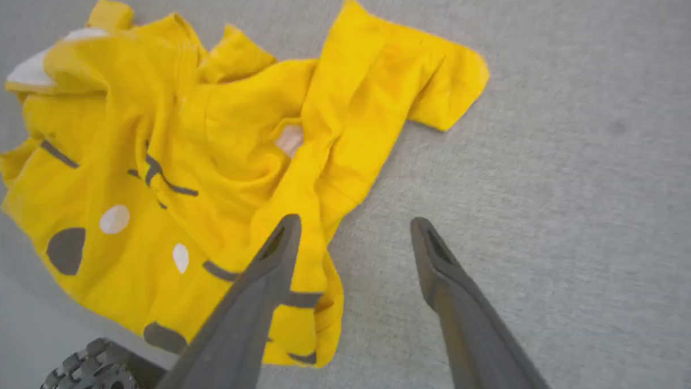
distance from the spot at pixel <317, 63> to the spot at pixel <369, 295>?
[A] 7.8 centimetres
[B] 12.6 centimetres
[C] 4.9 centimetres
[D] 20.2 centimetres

[B]

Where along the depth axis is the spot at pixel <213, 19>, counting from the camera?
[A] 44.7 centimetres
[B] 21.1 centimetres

[B]

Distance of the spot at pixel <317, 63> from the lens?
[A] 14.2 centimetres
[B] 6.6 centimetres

[A]

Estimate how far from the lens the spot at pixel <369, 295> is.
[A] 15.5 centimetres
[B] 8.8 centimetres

[A]

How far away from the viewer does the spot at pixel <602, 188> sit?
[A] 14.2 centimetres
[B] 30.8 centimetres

[A]

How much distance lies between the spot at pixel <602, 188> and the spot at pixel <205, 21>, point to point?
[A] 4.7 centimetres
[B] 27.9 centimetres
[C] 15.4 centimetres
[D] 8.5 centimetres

[B]

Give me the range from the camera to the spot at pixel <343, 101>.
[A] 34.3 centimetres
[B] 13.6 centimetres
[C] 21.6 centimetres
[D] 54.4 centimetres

[B]

